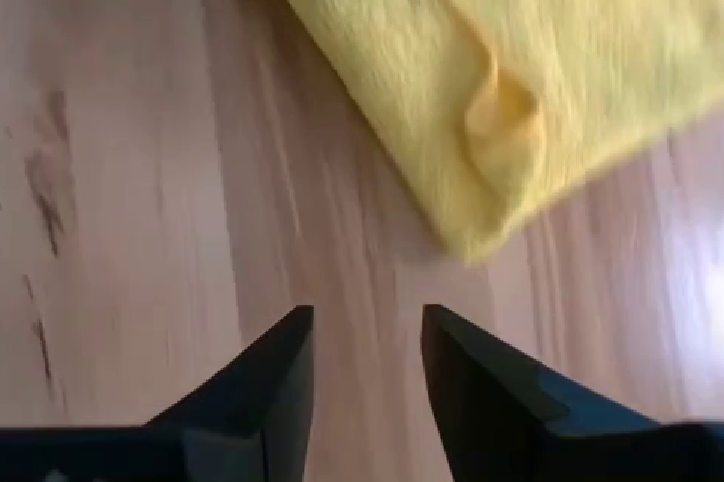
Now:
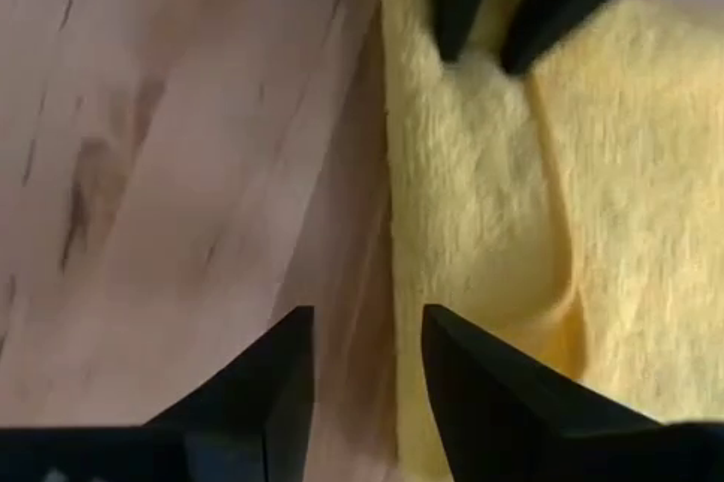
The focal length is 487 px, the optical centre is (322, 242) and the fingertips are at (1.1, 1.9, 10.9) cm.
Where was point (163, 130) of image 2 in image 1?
[81, 123]
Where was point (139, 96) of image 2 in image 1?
[49, 104]
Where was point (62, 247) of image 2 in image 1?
[48, 239]
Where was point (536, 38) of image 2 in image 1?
out of view
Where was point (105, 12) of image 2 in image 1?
out of view
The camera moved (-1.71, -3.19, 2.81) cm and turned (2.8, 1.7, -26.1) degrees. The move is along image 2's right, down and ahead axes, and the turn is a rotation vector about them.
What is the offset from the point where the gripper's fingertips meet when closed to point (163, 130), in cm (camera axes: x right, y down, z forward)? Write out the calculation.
Same point in image 1: (81, 123)
Lens distortion: small
Without the rotation = (81, 123) rotated by (-2.8, -1.7, 26.1) degrees = (139, 49)
Parallax in y = 49 - 130 = -81 px
Pixels from centre = 49 - 242 = -193 px
Depth = (focal length · move down - pixels from centre · move ahead) / parallax = (487 · (-3.19) - (-193) · 2.81) / (-81) = (-1553.53 - (-542.33)) / (-81) = -1011.2 / (-81) = 12.5 cm
Right of the camera = (x - centre x) · depth / focal length = (163 - 322) · 12.5 / 487 = -4.1 cm
Down from the camera = (y - centre y) · depth / focal length = (130 - 242) · 12.5 / 487 = -2.9 cm
Offset = (right, down, depth) - fingertips = (-4.1, -2.9, 12.5) - (1.1, 1.9, 10.9) = (-5.2, -4.8, 1.6) cm
Would the fingertips close on that exact spot? no
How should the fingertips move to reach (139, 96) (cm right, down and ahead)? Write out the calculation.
Same point in image 1: (49, 104)
Lens distortion: small
Without the rotation = (49, 104) rotated by (-2.8, -1.7, 26.1) degrees = (119, 19)
Parallax in y = 19 - 96 = -77 px
Pixels from centre = 19 - 242 = -223 px
Depth = (focal length · move down - pixels from centre · move ahead) / parallax = (487 · (-3.19) - (-223) · 2.81) / (-77) = (-1553.53 - (-626.63)) / (-77) = -926.9 / (-77) = 12.0 cm
Right of the camera = (x - centre x) · depth / focal length = (139 - 322) · 12.0 / 487 = -4.5 cm
Down from the camera = (y - centre y) · depth / focal length = (96 - 242) · 12.0 / 487 = -3.6 cm
Offset = (right, down, depth) - fingertips = (-4.5, -3.6, 12.0) - (1.1, 1.9, 10.9) = (-5.6, -5.5, 1.1) cm
Would the fingertips close on that exact spot? no
